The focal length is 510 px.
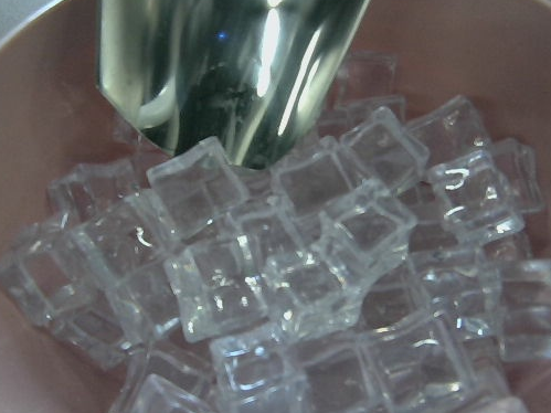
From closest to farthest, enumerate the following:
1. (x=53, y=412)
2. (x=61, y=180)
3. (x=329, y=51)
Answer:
(x=53, y=412) → (x=329, y=51) → (x=61, y=180)

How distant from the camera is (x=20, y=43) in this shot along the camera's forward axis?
0.17 metres

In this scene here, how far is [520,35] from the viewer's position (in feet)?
0.63

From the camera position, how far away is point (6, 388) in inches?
5.21

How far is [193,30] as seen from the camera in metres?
0.16

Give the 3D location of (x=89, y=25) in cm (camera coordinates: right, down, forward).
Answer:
(-6.6, -6.4, 18.2)

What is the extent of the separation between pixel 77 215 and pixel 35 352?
0.06 m

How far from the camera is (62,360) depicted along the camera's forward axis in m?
0.17

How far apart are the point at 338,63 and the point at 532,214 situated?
0.10 metres

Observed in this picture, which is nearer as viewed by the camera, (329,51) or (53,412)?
(53,412)

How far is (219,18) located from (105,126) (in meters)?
0.08

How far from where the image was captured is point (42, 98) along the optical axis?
185mm

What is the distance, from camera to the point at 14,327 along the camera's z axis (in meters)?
0.16

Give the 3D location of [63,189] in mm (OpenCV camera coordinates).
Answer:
(-81, -7, 196)

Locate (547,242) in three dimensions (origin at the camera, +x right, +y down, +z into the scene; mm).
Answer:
(109, 14, 208)

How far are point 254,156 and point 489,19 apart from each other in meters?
0.10

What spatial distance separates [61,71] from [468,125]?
0.16 metres

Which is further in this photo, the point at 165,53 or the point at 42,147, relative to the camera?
the point at 42,147

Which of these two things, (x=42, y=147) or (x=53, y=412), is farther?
(x=42, y=147)

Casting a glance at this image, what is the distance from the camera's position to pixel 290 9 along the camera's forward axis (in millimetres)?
157

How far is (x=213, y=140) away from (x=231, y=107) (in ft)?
0.04

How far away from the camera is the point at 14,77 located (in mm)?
172

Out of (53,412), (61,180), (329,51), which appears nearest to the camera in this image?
(53,412)
